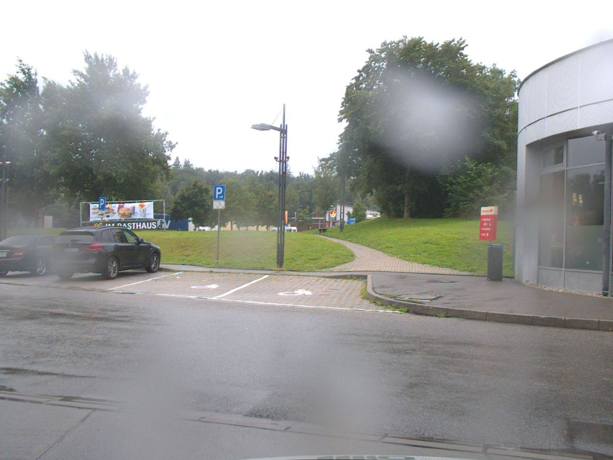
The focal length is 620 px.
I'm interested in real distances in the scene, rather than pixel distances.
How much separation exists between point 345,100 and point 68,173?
2654cm

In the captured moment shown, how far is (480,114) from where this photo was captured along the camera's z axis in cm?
4154

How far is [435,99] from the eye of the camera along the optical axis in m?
41.1

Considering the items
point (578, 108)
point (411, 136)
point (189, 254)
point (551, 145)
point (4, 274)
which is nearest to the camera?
point (578, 108)

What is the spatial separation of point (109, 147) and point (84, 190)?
11244 millimetres

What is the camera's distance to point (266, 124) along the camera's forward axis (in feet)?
71.9

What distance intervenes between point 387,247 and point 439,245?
2680mm

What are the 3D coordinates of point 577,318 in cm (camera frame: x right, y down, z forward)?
(439, 137, 984)

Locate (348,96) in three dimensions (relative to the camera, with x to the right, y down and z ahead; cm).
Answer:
(304, -907, 4406)

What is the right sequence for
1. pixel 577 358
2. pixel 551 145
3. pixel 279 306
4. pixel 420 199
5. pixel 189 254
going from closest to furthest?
pixel 577 358 → pixel 279 306 → pixel 551 145 → pixel 189 254 → pixel 420 199

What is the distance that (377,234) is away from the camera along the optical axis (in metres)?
37.6

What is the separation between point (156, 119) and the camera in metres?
63.5

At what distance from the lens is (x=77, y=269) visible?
1970 cm

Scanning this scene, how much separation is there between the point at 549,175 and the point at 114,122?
137ft

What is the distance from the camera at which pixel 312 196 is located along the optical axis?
7555 cm

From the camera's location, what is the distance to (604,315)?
1004 centimetres

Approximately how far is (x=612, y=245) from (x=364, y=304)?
5691mm

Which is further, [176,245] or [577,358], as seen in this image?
[176,245]

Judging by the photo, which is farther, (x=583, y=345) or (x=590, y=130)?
(x=590, y=130)

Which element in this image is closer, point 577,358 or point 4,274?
point 577,358

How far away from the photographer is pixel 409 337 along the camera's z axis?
8.86 m

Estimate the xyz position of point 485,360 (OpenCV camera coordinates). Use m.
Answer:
(2.16, 1.51, 7.38)

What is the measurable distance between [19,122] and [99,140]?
24.1ft
